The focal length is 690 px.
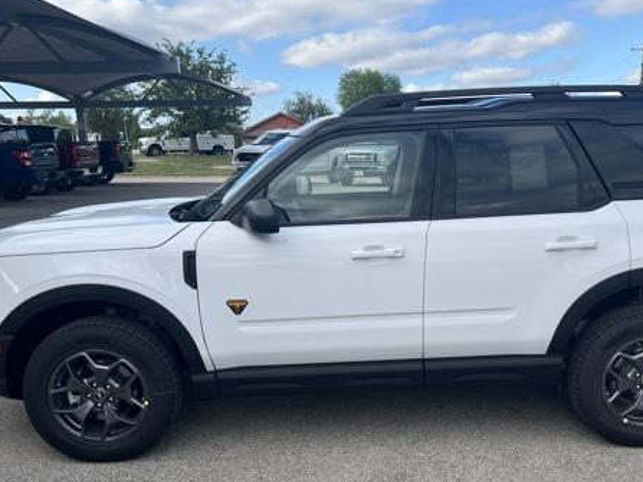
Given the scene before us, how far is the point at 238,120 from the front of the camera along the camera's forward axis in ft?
175

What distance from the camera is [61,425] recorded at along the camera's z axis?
3691 mm

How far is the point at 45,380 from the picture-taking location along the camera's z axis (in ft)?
12.0

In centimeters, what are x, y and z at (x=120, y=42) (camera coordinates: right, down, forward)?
(-495, -489, 1786)

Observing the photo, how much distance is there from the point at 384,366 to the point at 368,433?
55 cm

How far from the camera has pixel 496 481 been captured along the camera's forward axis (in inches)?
131

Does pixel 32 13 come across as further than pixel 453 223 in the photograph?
Yes

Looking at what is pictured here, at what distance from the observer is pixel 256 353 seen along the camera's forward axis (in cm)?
364

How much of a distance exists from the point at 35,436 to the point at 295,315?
5.86ft

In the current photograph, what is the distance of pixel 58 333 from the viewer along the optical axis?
12.0ft

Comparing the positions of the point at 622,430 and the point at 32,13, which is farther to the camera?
the point at 32,13

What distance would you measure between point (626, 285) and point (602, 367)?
457mm

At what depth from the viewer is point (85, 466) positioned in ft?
12.2

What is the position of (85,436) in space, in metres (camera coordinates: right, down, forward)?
(-1.25, 1.04, 3.71)

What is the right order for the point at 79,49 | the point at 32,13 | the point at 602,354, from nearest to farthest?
the point at 602,354
the point at 32,13
the point at 79,49

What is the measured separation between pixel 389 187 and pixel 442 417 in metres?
1.47

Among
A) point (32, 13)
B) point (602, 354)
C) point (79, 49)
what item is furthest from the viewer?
point (79, 49)

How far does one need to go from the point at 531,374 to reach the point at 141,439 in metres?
2.13

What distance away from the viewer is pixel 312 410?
4.34 meters

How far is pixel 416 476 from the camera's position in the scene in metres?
3.42

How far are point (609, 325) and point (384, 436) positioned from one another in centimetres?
139

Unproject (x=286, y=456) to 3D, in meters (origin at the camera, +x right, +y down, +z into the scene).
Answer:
(-0.19, 1.17, 3.72)
